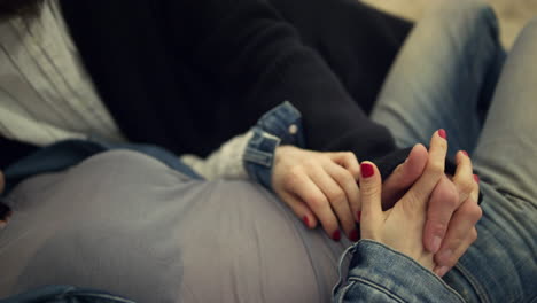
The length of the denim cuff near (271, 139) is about 110 mm.
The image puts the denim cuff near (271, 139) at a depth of 564 mm.
